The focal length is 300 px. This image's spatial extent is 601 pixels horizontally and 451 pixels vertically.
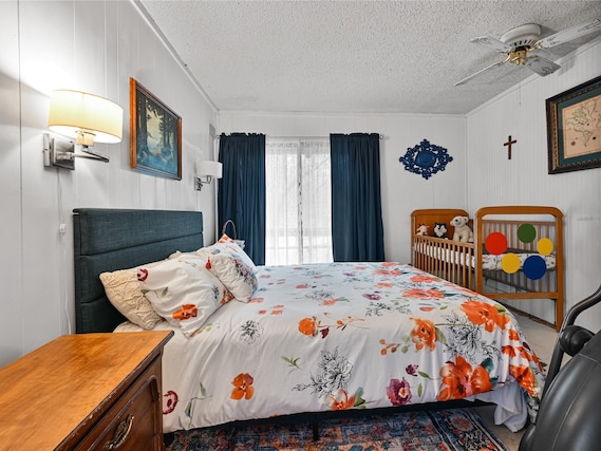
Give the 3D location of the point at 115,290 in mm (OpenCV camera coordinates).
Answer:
(-849, 302, 1414)

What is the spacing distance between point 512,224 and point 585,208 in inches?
31.6

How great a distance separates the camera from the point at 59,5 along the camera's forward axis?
1311mm

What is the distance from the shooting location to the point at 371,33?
2260 millimetres

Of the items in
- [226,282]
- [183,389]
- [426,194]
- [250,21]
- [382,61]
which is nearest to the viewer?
[183,389]

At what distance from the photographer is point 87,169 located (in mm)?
1478

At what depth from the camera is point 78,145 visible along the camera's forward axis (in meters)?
1.42

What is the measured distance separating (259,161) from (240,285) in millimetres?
2398

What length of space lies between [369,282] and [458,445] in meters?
1.05

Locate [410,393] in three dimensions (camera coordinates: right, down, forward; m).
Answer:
(0.54, 0.83, 1.46)

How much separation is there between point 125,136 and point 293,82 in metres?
1.87

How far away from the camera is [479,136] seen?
12.7ft

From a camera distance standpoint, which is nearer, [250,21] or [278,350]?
[278,350]

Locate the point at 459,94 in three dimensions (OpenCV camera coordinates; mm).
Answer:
(1861, -1523, 3412)

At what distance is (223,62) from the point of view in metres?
2.71

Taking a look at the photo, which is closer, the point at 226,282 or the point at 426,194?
the point at 226,282

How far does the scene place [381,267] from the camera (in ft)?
9.22

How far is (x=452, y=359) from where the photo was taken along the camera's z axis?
148cm

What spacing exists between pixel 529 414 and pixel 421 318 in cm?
78

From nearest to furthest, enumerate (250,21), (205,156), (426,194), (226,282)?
(226,282) < (250,21) < (205,156) < (426,194)

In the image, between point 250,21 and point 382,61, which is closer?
point 250,21

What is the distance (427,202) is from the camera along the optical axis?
411cm

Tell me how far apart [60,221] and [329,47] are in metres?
2.23
